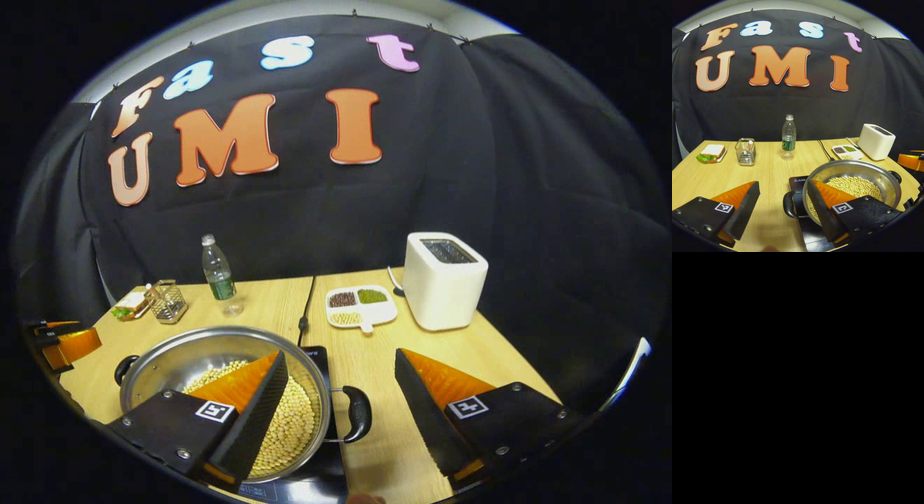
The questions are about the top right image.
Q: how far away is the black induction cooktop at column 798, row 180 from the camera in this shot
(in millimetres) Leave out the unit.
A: 308
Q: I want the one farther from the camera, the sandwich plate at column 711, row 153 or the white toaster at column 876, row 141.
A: white toaster
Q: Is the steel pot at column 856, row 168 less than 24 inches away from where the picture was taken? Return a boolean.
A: True
